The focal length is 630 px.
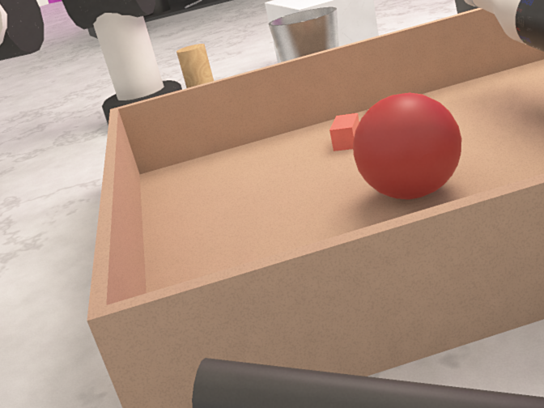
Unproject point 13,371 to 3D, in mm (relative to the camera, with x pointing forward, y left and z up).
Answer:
(377, 157, -102)

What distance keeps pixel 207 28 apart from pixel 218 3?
0.519 meters

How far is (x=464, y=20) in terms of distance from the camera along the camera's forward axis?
0.665 metres

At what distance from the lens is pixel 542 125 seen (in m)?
0.535

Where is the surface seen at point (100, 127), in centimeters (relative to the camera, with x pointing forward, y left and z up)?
(88.5, 24.4, 10.9)

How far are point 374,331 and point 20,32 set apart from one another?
1.829 ft

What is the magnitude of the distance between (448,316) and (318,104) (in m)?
0.395

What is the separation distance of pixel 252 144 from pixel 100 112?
1.333 feet

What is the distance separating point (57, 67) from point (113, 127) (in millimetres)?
1092

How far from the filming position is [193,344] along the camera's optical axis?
280 millimetres

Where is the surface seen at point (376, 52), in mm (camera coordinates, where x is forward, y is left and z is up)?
(657, -108, 158)

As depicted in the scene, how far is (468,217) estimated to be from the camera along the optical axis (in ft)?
0.940

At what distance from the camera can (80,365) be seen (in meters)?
0.368

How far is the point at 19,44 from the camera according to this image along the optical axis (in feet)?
2.212

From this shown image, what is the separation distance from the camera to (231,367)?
0.219 metres

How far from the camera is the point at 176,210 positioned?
542mm

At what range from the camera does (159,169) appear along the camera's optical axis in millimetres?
651

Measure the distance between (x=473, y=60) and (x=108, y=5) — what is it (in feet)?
1.458
